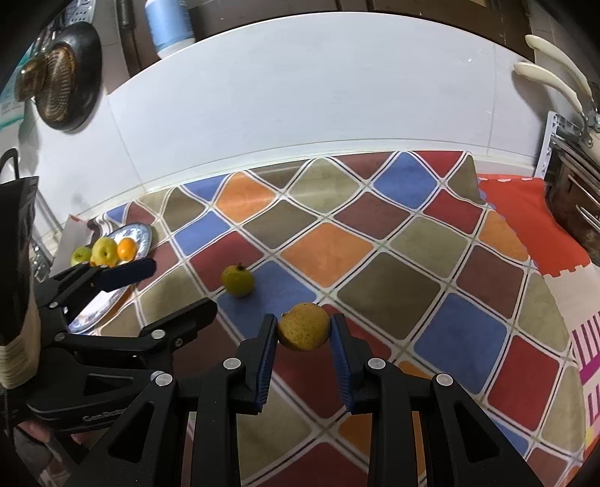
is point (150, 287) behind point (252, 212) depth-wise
Nope
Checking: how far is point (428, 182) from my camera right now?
About 26.2 cm from the camera.
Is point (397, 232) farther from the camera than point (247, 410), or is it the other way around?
The more distant is point (397, 232).
